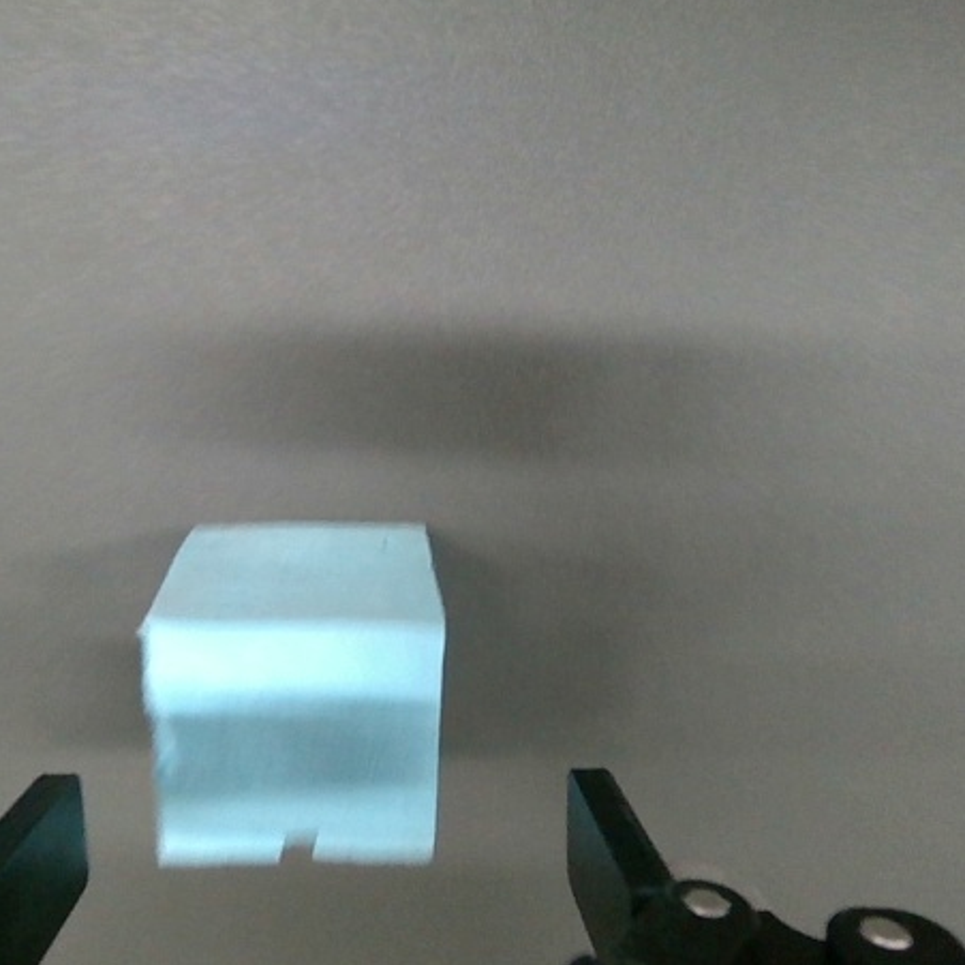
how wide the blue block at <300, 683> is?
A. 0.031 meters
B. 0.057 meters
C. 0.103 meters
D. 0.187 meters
B
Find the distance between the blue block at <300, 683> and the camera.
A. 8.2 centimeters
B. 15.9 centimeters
B
